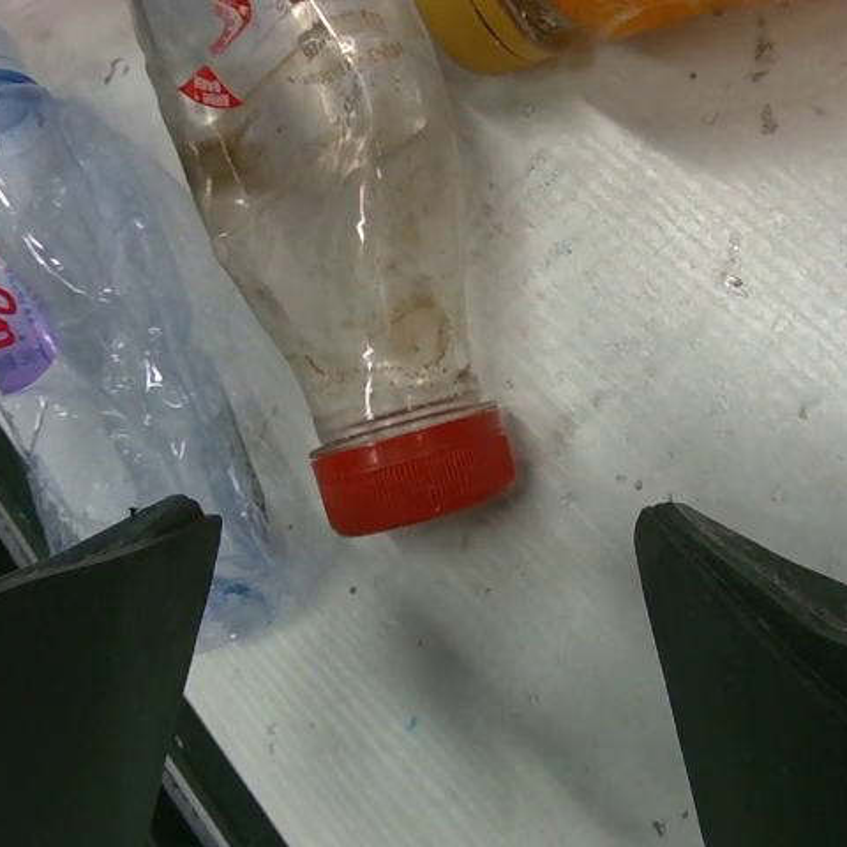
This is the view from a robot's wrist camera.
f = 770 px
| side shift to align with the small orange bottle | Right by 14 mm |
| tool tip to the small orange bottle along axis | 68 mm |
